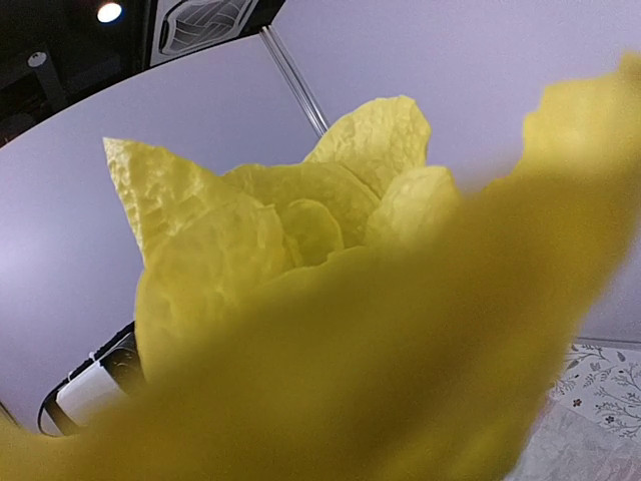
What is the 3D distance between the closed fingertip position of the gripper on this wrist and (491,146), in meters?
0.583

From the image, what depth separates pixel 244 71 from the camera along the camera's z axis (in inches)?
30.54

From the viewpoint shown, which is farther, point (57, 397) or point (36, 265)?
point (36, 265)

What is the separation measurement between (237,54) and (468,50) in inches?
22.23

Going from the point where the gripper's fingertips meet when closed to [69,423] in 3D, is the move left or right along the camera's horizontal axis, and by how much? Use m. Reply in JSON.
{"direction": "left", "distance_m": 0.308}

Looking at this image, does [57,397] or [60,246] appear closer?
[57,397]

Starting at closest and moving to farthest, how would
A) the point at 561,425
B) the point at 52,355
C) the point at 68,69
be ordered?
the point at 561,425
the point at 52,355
the point at 68,69

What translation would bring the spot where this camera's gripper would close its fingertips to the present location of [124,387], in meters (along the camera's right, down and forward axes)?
(-0.160, 0.067, 0.133)

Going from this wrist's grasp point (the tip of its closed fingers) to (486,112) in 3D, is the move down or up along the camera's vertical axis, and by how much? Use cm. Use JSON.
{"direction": "up", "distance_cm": 26.9}

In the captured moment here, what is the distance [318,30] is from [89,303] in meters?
0.788

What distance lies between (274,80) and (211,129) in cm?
22.2

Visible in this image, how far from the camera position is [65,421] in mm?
293

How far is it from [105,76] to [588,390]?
3.322 m

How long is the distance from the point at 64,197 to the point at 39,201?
61 mm

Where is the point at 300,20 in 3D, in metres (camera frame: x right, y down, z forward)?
(-0.050, -0.527, 0.710)

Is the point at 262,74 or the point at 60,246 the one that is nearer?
the point at 60,246

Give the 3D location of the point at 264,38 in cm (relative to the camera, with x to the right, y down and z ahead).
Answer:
(-15.0, -53.0, 79.1)

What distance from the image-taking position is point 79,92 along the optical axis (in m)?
2.171

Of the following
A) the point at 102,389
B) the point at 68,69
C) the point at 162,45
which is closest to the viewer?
the point at 102,389

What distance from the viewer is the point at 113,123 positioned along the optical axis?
62.6 cm

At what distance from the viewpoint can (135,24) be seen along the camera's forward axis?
1961 millimetres

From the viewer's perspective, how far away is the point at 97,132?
0.609 meters

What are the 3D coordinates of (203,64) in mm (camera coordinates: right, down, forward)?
(-287, -423, 724)

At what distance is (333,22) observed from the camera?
0.648 metres

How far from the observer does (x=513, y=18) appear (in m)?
0.382

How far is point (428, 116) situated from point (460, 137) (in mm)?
77

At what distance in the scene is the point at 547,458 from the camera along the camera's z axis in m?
0.370
